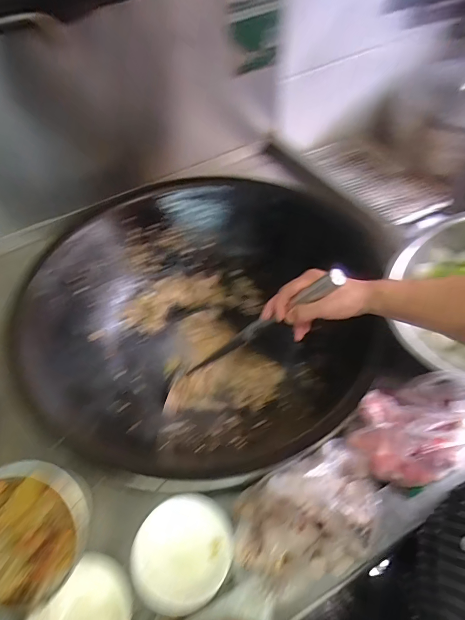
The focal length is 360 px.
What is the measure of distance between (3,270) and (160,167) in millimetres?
582

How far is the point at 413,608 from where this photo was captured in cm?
47.5

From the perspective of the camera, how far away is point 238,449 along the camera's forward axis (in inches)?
25.76

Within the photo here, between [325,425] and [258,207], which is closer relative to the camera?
[325,425]

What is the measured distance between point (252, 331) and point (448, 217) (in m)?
0.474

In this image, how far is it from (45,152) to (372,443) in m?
1.277

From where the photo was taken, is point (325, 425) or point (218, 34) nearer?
point (325, 425)

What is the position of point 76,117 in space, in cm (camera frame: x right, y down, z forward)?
(-46.1, -55.6, 111.1)

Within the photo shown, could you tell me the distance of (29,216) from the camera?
4.440ft

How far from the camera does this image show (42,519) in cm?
48.1

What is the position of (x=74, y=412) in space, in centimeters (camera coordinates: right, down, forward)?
(-29.7, 19.5, 64.5)

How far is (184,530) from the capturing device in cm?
53.5

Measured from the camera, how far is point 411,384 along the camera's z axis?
2.004 feet

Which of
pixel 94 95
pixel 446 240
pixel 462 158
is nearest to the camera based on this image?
pixel 446 240

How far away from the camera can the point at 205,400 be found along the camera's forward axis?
880 millimetres

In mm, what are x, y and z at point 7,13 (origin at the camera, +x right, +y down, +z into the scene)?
(-424, -548, 730)

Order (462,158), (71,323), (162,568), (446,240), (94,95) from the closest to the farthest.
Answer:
(162,568), (446,240), (71,323), (94,95), (462,158)

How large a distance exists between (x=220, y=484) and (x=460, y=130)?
1187mm

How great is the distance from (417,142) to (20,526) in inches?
60.60

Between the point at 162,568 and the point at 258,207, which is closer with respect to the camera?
the point at 162,568

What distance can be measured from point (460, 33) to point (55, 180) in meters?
1.377

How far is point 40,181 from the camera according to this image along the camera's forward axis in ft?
4.197

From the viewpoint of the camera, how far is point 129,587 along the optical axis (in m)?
0.489
